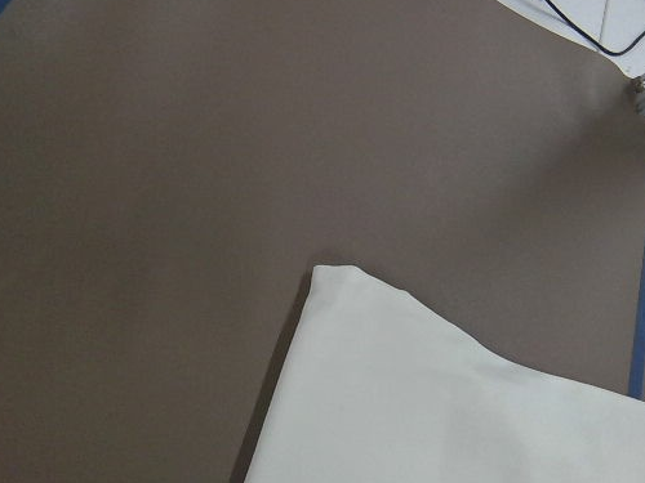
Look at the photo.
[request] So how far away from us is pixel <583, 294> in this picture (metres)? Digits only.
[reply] 0.353
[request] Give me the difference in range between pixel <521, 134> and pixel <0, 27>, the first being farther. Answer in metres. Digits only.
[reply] 0.089
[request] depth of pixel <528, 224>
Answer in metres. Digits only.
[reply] 0.356
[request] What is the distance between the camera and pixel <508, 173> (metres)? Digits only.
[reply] 0.364
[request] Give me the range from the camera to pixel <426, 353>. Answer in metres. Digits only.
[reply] 0.307
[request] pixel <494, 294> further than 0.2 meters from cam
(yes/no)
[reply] yes
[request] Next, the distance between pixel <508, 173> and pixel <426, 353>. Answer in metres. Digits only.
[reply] 0.129
